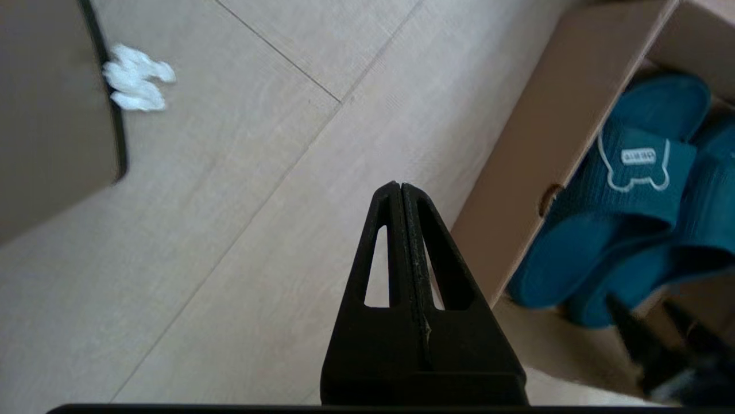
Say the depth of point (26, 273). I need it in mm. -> 434 mm.
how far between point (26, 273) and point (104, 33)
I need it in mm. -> 303 mm.
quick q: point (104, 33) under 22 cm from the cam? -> No.
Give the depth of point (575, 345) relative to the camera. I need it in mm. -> 434 mm.
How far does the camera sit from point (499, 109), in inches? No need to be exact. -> 15 in.
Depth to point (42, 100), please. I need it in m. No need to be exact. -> 0.29 m.
